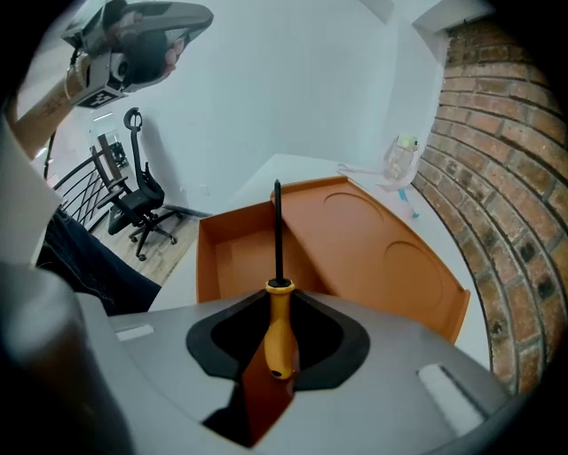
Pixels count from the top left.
[request] What's the distance to the yellow-orange handle @ (280,334) from the camera position, in mm? Answer in a sentence.
[reply] Relative to the camera, the yellow-orange handle @ (280,334) sits at a depth of 96 mm.
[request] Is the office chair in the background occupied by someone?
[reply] No, the office chair is empty.
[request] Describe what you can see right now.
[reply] A yellow-handled screwdriver stands upright at the gripper in front of an open orange-brown box and its lid on a white table, with a brick wall to the right and a black office chair in the background to the left.
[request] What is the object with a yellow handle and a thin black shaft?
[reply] It is a screwdriver.
